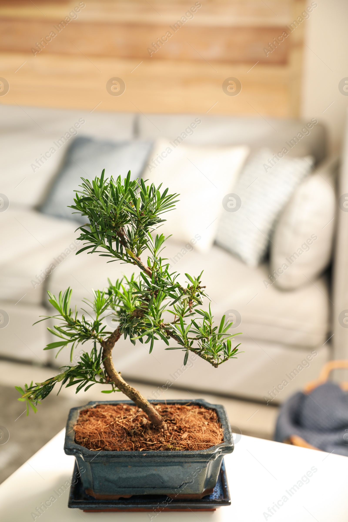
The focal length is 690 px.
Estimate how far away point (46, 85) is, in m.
2.814
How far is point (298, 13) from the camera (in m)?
2.348
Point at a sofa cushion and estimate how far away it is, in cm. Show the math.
Pixel: (221, 291)
Opposite edges: (64, 261), (327, 316)
Size in the image = sqrt((327 - 64)^2 + (316 - 261)^2) = 269 px
Physical size ≈ 69.4 cm
Distance from the camera = focal length * physical size / size in the image = 690 * 69.4 / 269 = 178.0 cm
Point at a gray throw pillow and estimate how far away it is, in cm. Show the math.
Pixel: (90, 167)
Opposite edges: (39, 209), (148, 141)
Size in the image = sqrt((148 - 39)^2 + (209 - 141)^2) = 128 px
Physical size ≈ 40.8 cm
Distance from the camera = focal length * physical size / size in the image = 690 * 40.8 / 128 = 219.9 cm
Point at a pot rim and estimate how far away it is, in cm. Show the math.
Pixel: (148, 453)
Opposite edges: (66, 438), (231, 433)
Size in the image = sqrt((231 - 66)^2 + (438 - 433)^2) = 165 px
Physical size ≈ 22.4 cm
Distance from the camera = focal length * physical size / size in the image = 690 * 22.4 / 165 = 93.7 cm
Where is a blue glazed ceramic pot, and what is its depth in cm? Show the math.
Pixel: (148, 463)
Opposite edges: (78, 464), (231, 450)
Size in the image = sqrt((231 - 78)^2 + (464 - 450)^2) = 154 px
Physical size ≈ 21.1 cm
Distance from the camera = focal length * physical size / size in the image = 690 * 21.1 / 154 = 94.5 cm
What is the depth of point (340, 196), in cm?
173.3
